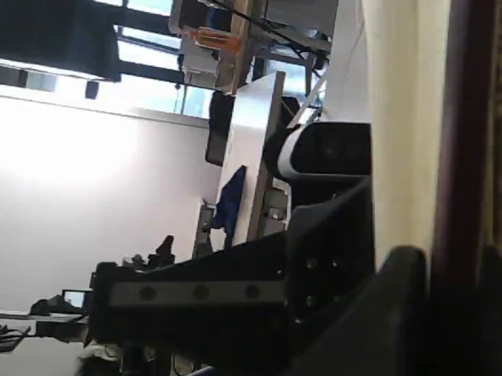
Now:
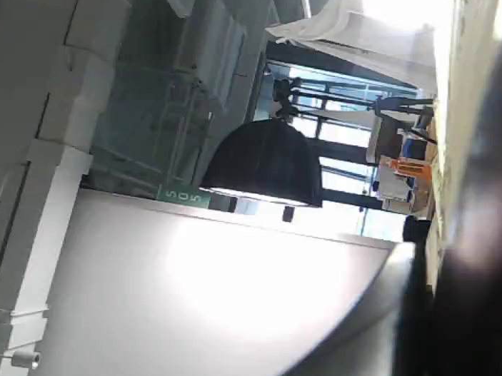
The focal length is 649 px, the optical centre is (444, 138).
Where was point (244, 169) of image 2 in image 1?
[20, 36]
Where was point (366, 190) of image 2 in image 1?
[176, 64]
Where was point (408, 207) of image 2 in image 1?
[213, 82]
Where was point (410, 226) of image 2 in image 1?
[216, 102]
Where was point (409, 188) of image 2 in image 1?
[215, 62]
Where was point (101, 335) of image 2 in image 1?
out of view
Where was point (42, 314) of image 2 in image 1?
out of view
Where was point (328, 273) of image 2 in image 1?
[132, 151]
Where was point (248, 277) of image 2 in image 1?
[38, 156]
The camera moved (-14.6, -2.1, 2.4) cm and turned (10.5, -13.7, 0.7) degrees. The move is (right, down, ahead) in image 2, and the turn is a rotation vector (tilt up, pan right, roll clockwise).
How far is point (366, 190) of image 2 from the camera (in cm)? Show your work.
Match in image 1: (176, 64)
Lens distortion: small
Corrected for the turn = (176, 64) rotated by (-10.5, 13.7, -0.7) degrees = (345, 187)
Disparity in x = 345 − 366 = -21 px
Pixels from centre = 345 − 444 = -99 px
Depth = (focal length × move right − pixels from centre × move ahead) / disparity = (649 × (-14.6) − (-99) × 2.4) / (-21) = (-9475.4 − (-237.6)) / (-21) = -9237.8 / (-21) = 439.9 cm
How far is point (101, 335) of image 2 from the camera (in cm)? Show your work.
Match in image 1: out of view, so can't triangulate
Depth ≈ 395.2 cm
